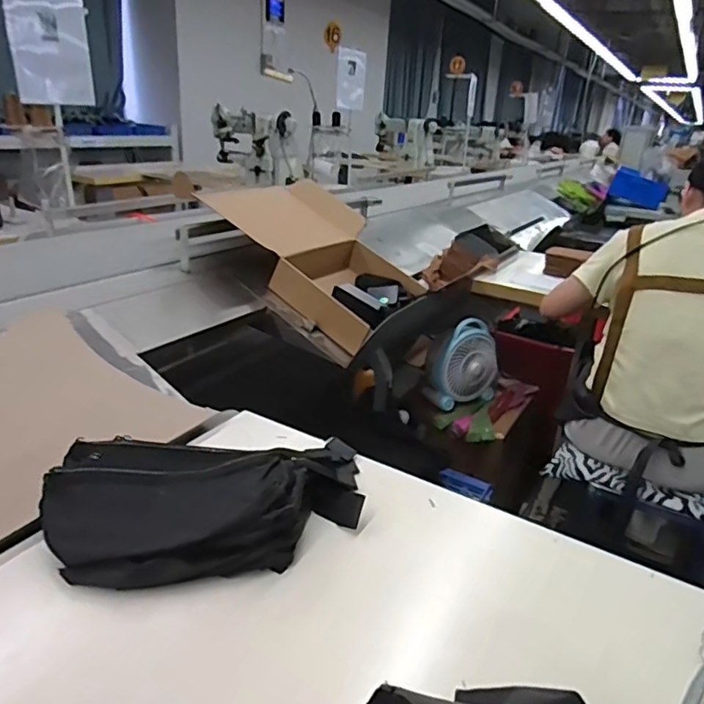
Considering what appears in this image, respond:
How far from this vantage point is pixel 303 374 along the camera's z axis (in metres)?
2.571

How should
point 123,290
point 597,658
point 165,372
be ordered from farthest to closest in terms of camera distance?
point 165,372, point 123,290, point 597,658

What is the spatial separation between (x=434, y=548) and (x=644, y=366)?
2.779 ft

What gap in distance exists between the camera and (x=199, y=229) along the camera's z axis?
1.231 m

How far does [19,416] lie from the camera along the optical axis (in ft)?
2.452

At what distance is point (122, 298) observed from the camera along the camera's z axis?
107.3cm

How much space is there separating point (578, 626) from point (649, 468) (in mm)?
815

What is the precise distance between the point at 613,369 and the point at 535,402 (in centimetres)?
86.5

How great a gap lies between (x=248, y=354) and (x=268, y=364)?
4.80 inches

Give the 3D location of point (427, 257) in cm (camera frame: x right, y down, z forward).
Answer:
(27.2, -34.0, 202.0)

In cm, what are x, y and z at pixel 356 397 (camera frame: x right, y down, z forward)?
(1.3, 12.7, 159.6)

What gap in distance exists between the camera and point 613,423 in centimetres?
126.0

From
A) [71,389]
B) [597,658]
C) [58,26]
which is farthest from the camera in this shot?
[58,26]

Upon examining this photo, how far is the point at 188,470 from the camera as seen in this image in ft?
1.970

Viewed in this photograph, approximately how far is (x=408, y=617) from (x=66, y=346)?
64.5 cm

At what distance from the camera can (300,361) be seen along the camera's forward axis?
2.537m

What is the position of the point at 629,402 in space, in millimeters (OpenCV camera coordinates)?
(593, 107, 1206)

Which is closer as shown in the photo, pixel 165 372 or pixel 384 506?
pixel 384 506

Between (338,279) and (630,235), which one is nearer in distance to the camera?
(630,235)

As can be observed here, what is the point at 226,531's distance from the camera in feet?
1.675

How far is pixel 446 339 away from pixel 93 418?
1070mm

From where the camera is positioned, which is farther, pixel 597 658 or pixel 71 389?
pixel 71 389

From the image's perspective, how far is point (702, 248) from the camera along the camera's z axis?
1191mm
